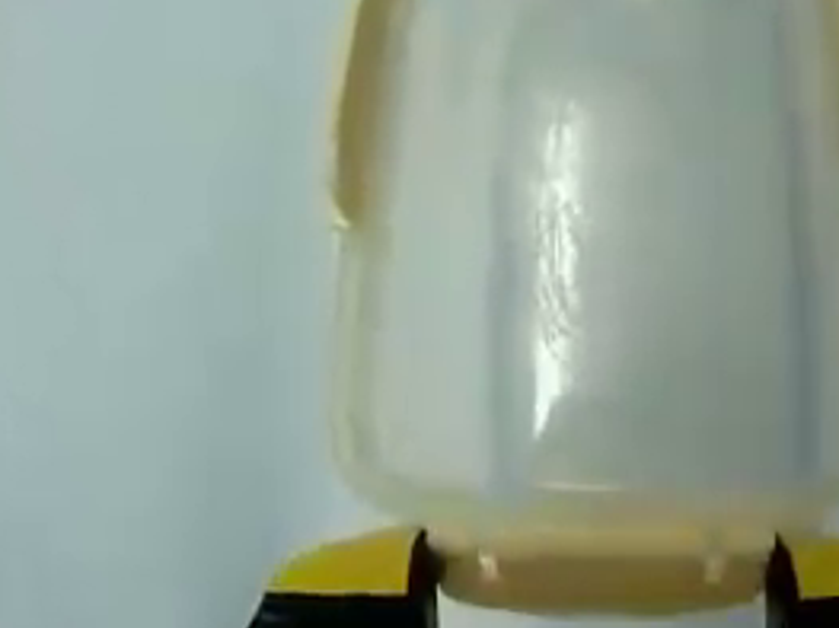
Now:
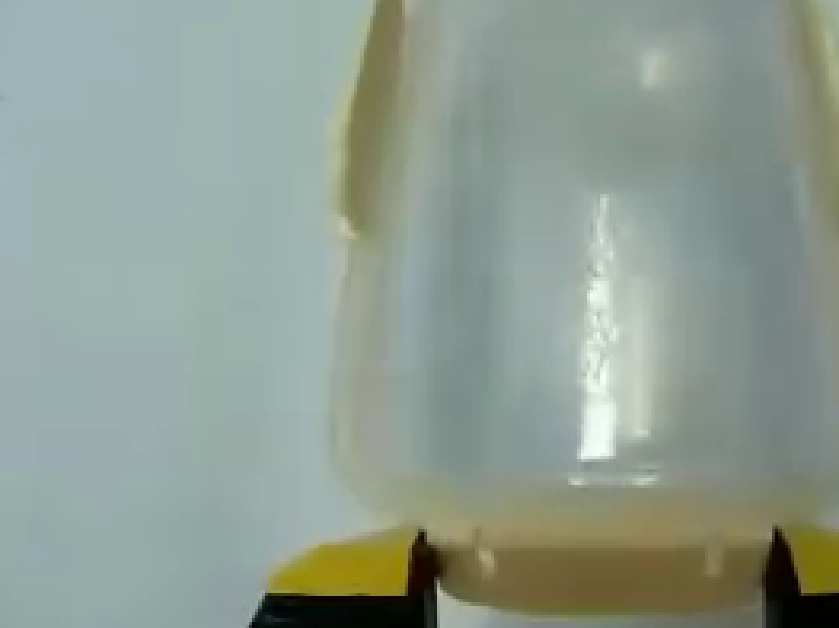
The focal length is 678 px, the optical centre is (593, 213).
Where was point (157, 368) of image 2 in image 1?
[228, 45]
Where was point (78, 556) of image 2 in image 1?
[140, 223]
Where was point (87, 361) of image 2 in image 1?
[163, 62]
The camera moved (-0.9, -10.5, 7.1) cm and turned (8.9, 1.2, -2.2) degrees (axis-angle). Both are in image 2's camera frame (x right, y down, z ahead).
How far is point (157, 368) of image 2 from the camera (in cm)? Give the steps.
Same point in image 1: (228, 45)
Lens distortion: too large to triangulate
Depth: about 22.2 cm
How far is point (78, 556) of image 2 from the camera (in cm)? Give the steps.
Same point in image 1: (140, 223)
Lens distortion: too large to triangulate
Depth: about 19.3 cm
